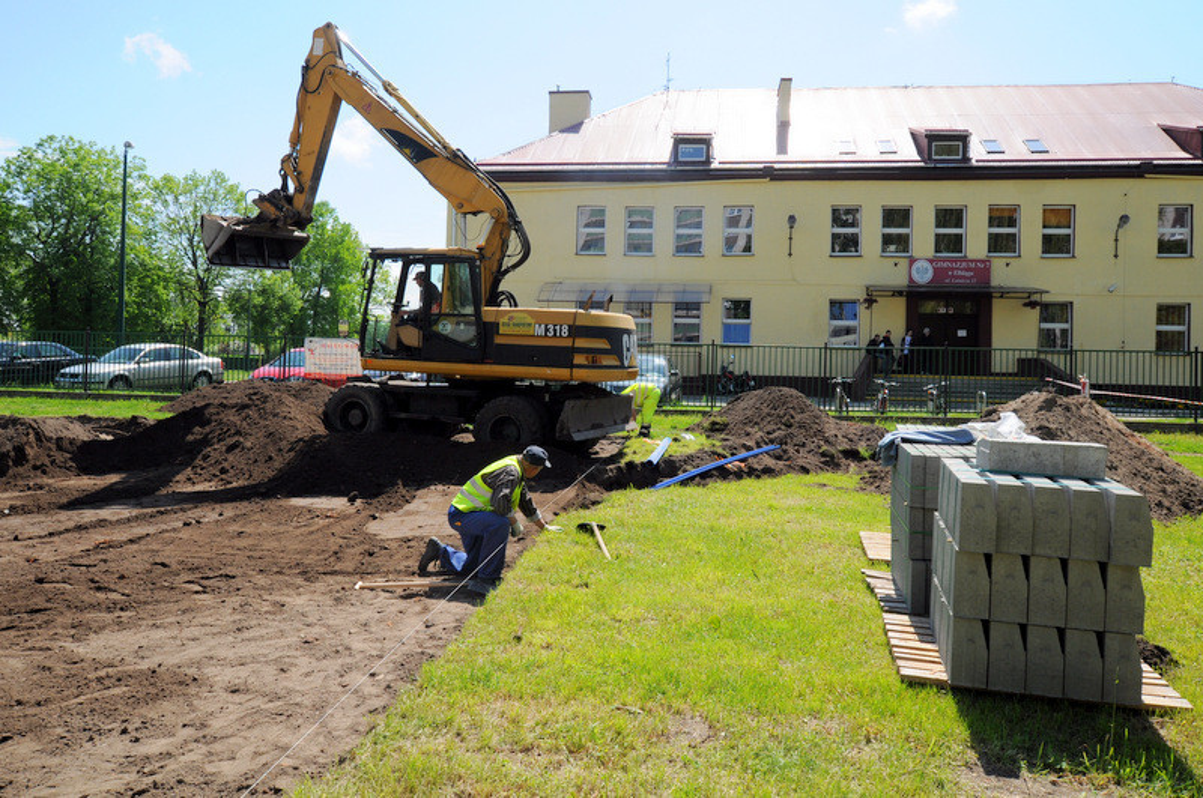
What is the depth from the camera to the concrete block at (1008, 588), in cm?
471.9
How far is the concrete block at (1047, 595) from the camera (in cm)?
466.4
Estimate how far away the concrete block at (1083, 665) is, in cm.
467.2
